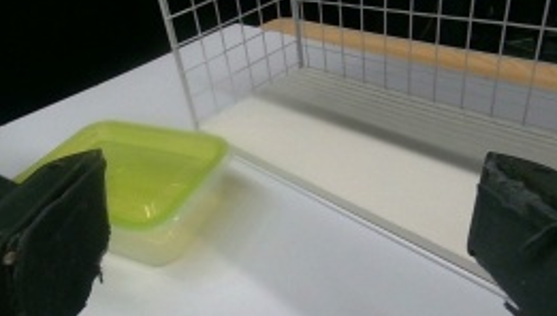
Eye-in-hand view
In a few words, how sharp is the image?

Somewhat soft and slightly blurry.

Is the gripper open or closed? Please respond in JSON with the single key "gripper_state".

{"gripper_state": "open"}

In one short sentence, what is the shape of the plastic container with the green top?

The container is rectangular with rounded corners.

How far is the container located at (144, 178) from where the picture was taken? (Unit: millimetres) Roughly is fine.

377 millimeters.

